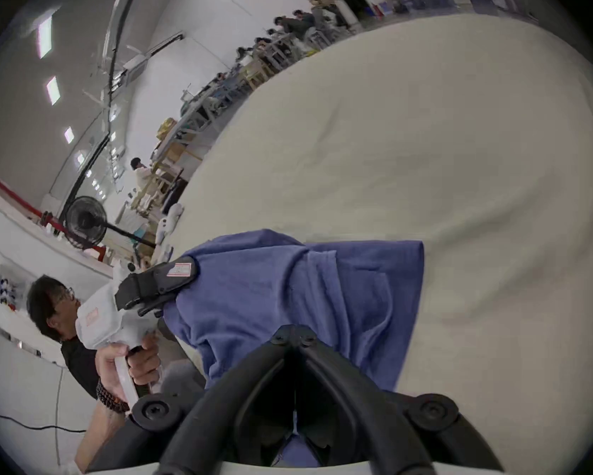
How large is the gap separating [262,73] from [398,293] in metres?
5.740

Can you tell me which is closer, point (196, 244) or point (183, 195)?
point (196, 244)

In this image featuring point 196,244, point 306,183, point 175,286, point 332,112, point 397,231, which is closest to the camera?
point 397,231

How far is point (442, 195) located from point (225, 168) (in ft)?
2.072

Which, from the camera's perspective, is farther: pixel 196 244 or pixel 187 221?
pixel 187 221

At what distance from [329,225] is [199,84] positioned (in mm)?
10704

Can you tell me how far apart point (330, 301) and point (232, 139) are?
83.2 centimetres

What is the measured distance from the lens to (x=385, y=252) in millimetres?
176

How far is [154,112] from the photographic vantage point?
23.107ft

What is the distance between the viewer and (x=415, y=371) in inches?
4.97

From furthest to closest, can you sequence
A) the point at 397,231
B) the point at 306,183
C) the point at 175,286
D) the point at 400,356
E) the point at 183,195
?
1. the point at 183,195
2. the point at 306,183
3. the point at 175,286
4. the point at 397,231
5. the point at 400,356

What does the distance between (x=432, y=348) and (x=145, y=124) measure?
1160.8cm

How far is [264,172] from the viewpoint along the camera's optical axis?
430 mm

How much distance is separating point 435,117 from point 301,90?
20.83 inches

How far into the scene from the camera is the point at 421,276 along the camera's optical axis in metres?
0.158

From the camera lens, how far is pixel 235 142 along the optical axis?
28.35 inches

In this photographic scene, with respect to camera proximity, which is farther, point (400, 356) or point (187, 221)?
point (187, 221)

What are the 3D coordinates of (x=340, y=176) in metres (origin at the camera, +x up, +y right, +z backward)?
(0.089, 0.063, -0.280)

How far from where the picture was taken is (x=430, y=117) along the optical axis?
0.222m

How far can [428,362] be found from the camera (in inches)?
4.84

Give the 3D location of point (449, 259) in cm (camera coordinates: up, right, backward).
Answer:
(-1.9, 13.9, -14.8)

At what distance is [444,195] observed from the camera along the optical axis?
0.572 ft

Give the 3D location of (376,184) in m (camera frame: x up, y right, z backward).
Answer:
(0.067, 0.101, -0.236)
